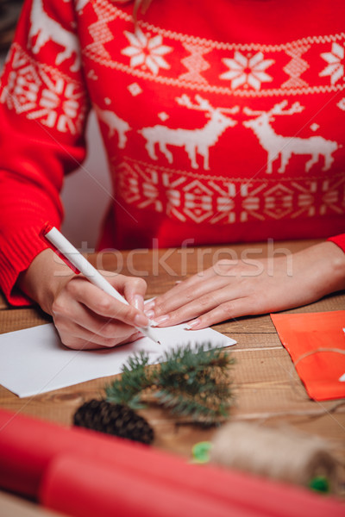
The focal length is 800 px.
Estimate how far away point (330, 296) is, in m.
0.841
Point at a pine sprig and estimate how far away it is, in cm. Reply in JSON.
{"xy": [179, 383], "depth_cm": 64.9}
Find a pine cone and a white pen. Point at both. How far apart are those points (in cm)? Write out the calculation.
Pine cone: pixel (114, 420), depth: about 59.4 cm
White pen: pixel (84, 267), depth: about 74.2 cm
Difference in the image plane: about 11.9 cm
Depth difference = 74.2 - 59.4 = 14.8 cm
Distance = sqrt(difference in the image plane^2 + depth difference^2) = sqrt(11.9^2 + 14.8^2) = 19.0 cm
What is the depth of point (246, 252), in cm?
94.4
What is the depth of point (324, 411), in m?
0.641
